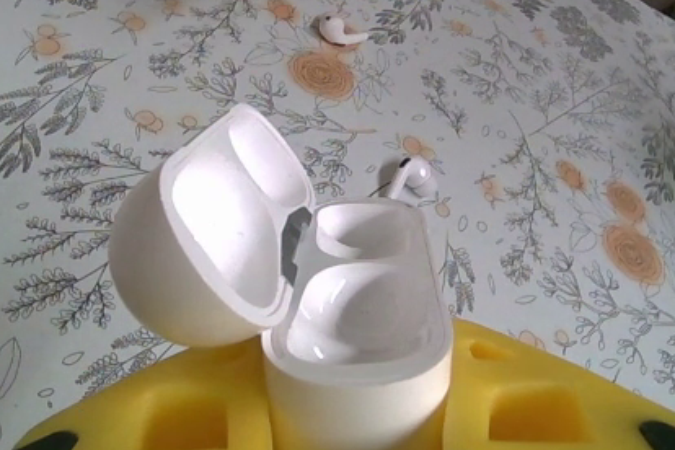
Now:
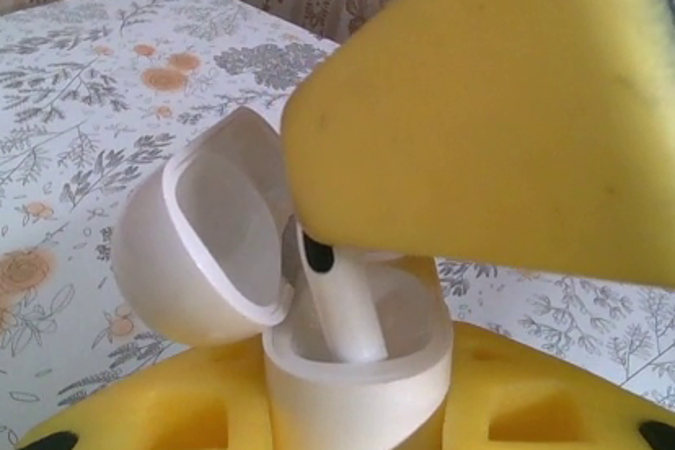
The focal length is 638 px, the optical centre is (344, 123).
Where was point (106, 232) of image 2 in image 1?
out of view
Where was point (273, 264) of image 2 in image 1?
moved
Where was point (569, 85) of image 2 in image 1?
out of view
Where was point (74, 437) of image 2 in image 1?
on the gripper
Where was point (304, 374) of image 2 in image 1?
moved
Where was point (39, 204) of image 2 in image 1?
out of view
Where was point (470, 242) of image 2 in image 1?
moved
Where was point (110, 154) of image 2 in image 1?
out of view
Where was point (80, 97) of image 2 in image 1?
out of view
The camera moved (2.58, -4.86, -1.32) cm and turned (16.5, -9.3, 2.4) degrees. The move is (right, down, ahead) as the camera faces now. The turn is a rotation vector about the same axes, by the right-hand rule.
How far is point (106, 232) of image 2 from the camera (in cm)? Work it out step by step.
Match in image 1: out of view, so can't triangulate
Estimated depth ≈ 38.5 cm
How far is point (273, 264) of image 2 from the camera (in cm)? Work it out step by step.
Match in image 1: it moved, so can't triangulate
Estimated depth ≈ 7.6 cm
